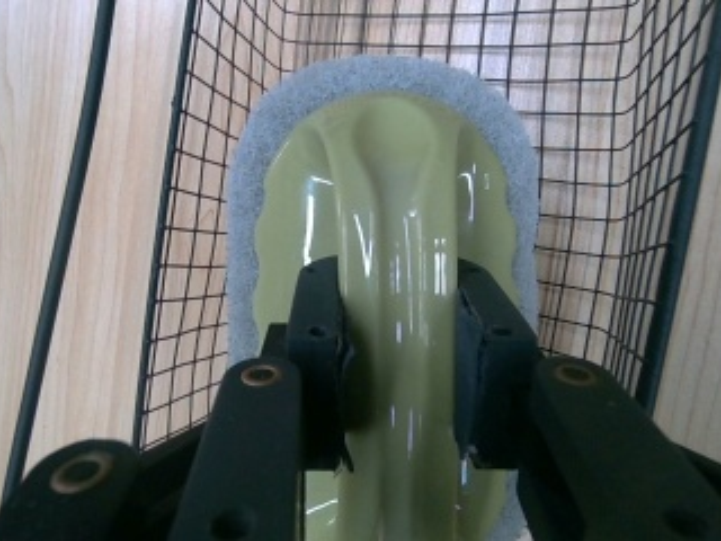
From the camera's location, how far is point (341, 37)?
0.218 m

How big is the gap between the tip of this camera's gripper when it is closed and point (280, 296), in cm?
2.4

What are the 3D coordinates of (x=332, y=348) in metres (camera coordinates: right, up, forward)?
(-0.004, -0.012, 0.076)

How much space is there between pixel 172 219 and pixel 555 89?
19.0 cm

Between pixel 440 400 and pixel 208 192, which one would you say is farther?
pixel 208 192

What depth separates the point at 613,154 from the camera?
184 millimetres

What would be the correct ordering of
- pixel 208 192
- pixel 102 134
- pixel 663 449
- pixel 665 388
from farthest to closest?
pixel 102 134 → pixel 208 192 → pixel 665 388 → pixel 663 449

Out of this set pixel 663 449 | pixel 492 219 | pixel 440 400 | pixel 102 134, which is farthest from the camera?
pixel 102 134

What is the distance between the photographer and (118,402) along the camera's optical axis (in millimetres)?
271

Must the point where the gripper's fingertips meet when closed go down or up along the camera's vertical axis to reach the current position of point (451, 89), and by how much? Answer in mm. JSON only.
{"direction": "up", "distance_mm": 52}

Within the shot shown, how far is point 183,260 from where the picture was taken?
0.251m

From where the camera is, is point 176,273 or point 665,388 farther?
point 176,273

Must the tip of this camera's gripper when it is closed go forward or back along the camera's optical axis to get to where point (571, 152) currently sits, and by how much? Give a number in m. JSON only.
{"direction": "forward", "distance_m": 0.075}

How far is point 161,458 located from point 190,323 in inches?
7.60

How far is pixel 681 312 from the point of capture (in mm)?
180

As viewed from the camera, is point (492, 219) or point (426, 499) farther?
point (492, 219)

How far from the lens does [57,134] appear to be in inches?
11.17

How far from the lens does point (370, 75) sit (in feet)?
0.408

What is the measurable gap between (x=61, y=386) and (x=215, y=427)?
28.1 centimetres

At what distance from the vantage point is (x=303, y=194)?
0.353 ft

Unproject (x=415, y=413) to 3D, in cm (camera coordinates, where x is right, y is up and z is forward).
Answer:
(1.0, -2.5, 8.7)

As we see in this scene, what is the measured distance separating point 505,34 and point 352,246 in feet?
0.495

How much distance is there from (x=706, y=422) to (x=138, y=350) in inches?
10.26

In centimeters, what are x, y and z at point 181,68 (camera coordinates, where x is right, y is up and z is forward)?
(-5.8, 6.5, 15.4)

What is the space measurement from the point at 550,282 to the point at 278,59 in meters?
0.157

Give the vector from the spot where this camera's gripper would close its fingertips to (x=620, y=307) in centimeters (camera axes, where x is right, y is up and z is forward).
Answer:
(9.2, -0.6, 7.1)

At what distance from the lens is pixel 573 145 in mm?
188
